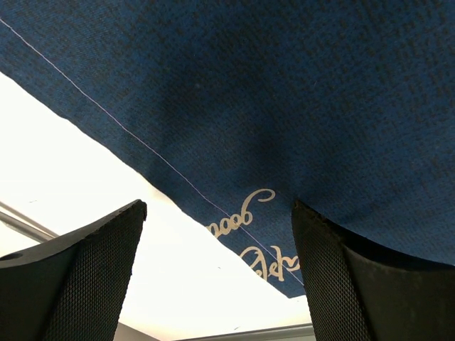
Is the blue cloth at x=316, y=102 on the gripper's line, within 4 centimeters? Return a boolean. false
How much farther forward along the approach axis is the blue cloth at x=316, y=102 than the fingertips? 5 millimeters
